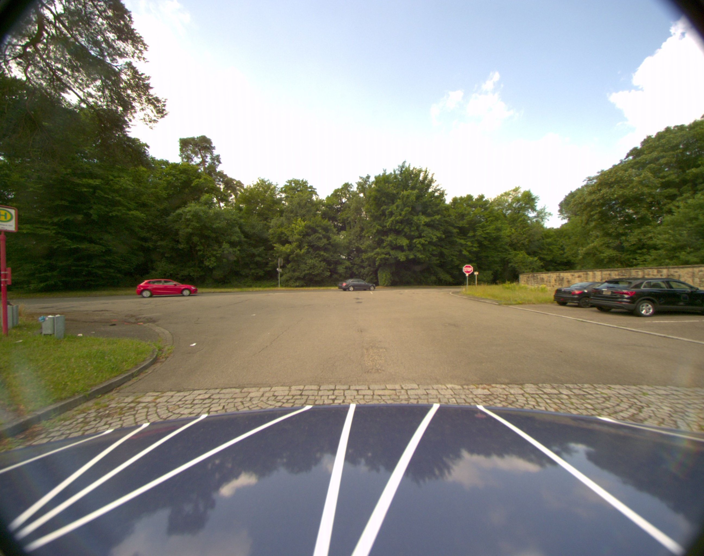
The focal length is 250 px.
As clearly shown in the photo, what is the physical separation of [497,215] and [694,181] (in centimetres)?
1986

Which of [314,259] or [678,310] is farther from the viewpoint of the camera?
[314,259]

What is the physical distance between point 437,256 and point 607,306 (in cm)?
3430

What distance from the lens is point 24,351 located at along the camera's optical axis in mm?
5463

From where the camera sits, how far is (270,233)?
39.6m

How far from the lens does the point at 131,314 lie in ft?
41.8

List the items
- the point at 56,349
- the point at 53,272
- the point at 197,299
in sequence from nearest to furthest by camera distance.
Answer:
1. the point at 56,349
2. the point at 197,299
3. the point at 53,272

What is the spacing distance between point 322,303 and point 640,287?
14745 millimetres

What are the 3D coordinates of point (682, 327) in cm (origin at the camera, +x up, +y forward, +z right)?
(-164, 861, 1145)

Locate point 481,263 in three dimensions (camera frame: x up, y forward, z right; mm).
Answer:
(3225, 46392, 23994)

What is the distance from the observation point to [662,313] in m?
10.0

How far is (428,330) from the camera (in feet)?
24.7

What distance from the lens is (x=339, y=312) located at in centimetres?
1165

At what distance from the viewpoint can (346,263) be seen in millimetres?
40225

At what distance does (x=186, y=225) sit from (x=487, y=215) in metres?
44.5

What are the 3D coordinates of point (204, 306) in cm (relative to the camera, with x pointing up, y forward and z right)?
(-157, 1485, -894)

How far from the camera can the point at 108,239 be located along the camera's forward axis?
23.0m

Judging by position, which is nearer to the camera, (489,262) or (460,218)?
(460,218)

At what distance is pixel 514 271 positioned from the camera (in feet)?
206

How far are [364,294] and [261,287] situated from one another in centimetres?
1986

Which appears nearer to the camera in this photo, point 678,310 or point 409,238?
point 678,310

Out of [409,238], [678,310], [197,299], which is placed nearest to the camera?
[678,310]

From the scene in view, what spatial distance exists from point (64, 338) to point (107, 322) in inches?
230
